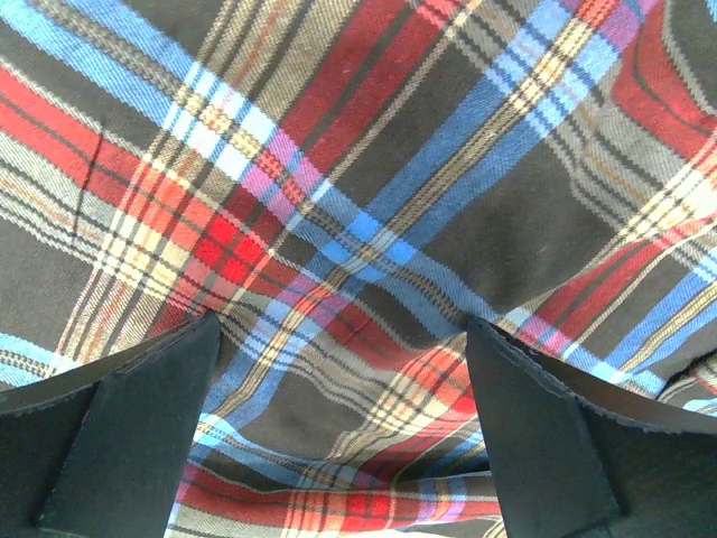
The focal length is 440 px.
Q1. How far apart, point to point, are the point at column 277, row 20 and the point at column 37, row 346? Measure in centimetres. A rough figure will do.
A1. 14cm

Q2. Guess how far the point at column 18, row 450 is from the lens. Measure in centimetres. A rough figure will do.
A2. 6cm

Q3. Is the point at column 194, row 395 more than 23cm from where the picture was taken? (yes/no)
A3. No

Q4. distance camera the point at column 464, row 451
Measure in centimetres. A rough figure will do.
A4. 20cm

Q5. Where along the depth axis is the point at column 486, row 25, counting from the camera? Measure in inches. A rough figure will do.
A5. 4in

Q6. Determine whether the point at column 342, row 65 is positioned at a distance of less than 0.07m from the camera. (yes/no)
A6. No

